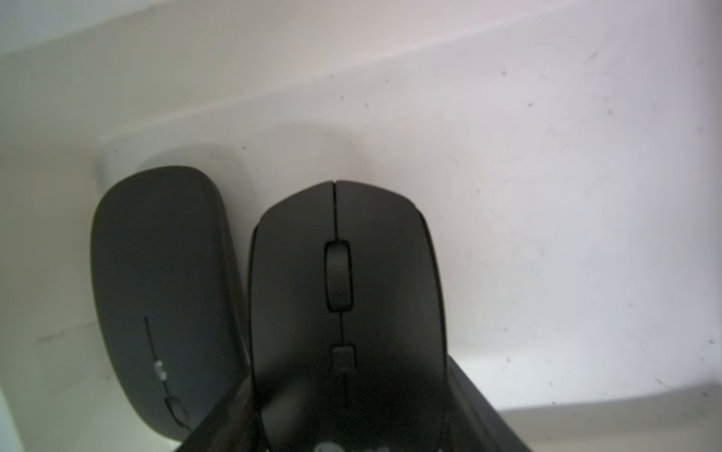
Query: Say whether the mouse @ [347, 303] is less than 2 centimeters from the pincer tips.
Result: nope
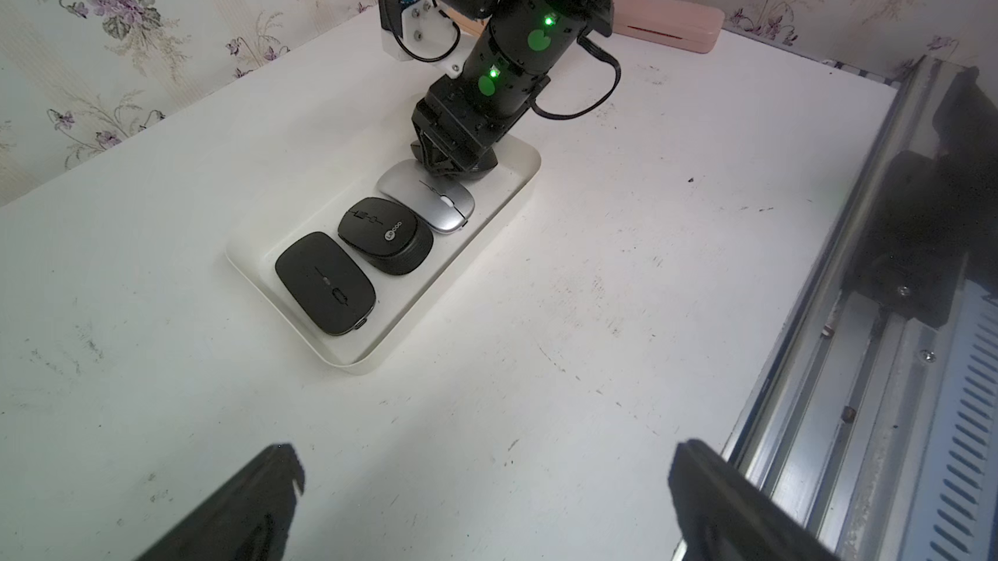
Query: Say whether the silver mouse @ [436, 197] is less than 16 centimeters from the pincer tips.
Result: nope
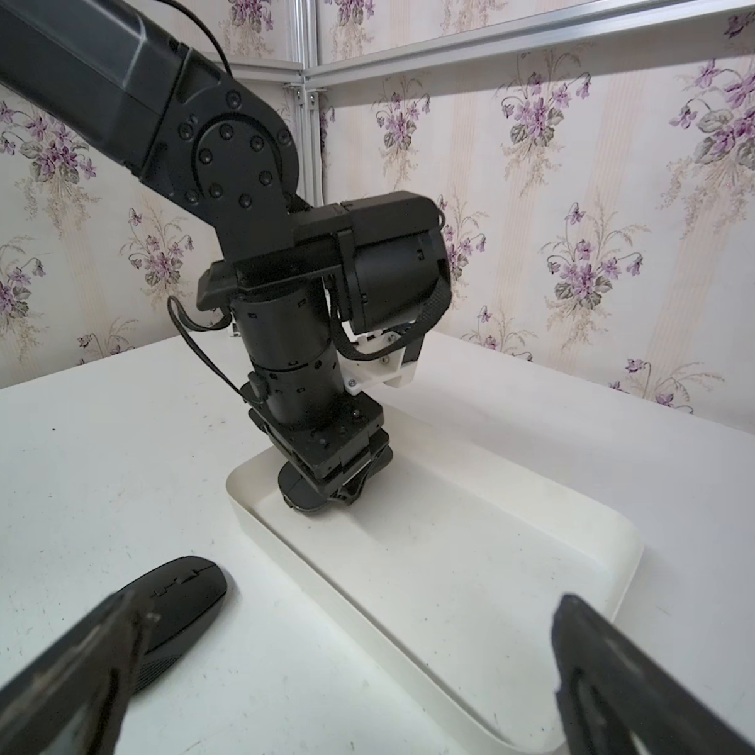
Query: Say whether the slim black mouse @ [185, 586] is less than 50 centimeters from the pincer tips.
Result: yep
